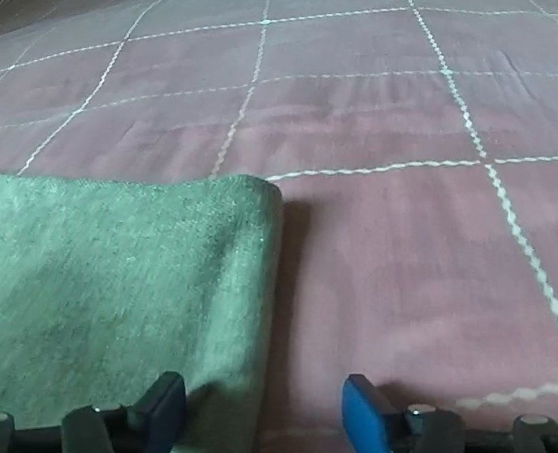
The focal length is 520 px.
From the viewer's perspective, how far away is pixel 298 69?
0.41m

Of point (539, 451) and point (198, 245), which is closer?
point (539, 451)

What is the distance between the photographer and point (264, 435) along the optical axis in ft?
0.49

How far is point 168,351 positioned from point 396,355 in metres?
0.08

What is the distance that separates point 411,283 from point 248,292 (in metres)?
0.07

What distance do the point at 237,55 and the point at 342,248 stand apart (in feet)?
0.98

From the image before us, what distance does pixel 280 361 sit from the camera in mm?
175

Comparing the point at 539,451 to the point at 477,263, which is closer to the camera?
the point at 539,451

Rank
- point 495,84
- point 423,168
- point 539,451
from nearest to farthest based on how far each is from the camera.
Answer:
1. point 539,451
2. point 423,168
3. point 495,84

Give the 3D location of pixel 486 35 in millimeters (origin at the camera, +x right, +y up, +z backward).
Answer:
(200, 187, -448)

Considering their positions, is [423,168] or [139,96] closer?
[423,168]

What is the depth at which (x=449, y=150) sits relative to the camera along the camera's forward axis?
282mm

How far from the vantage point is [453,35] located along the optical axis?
454mm

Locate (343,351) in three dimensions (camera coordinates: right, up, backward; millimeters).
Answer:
(23, -43, -174)

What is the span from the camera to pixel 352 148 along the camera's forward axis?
0.29 m

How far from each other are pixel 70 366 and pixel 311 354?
8.5 centimetres

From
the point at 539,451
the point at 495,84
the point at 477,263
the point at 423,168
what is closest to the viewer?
the point at 539,451

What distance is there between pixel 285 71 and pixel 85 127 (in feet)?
0.54

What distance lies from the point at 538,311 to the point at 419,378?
5.7 cm

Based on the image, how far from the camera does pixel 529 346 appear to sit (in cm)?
16.3

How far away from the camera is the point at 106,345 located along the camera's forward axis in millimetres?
172

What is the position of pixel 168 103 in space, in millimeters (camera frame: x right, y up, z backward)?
(-85, 96, -388)

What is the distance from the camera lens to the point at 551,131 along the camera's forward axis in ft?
0.96
